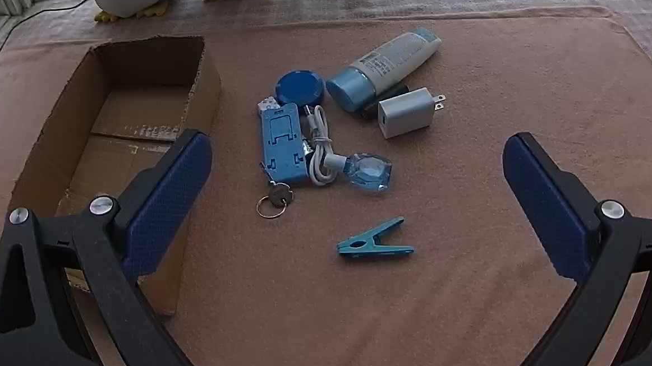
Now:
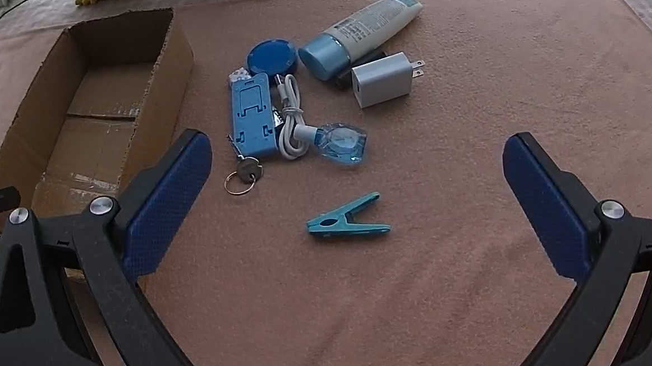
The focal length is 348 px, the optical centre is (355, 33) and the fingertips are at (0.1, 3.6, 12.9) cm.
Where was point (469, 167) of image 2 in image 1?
[484, 194]
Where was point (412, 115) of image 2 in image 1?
[432, 146]
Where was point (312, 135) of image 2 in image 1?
[341, 164]
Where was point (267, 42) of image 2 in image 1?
[294, 73]
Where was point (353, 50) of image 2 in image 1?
[378, 83]
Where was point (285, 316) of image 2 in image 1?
[315, 330]
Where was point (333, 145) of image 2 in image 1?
[361, 173]
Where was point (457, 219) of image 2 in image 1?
[473, 241]
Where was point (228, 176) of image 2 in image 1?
[260, 200]
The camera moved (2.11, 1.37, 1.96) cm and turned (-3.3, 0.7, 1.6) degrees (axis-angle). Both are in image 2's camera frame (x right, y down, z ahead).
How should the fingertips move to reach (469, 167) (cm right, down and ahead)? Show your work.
Match in image 1: (484, 194)
Lens distortion: too large to triangulate
Depth by eye ≈ 24.4 cm
Right of the camera ≈ 8.8 cm
Down from the camera ≈ 10.4 cm
Offset = (right, down, depth) - fingertips = (8.8, 10.4, 24.4) - (0.1, 3.6, 12.9) = (8.7, 6.8, 11.5) cm
Between the fingers? no
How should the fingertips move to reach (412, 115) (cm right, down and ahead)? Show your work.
Match in image 1: (432, 146)
Lens distortion: too large to triangulate
Depth by eye ≈ 28.5 cm
Right of the camera ≈ 4.7 cm
Down from the camera ≈ 6.9 cm
Offset = (right, down, depth) - fingertips = (4.7, 6.9, 28.5) - (0.1, 3.6, 12.9) = (4.6, 3.3, 15.6) cm
Between the fingers? no
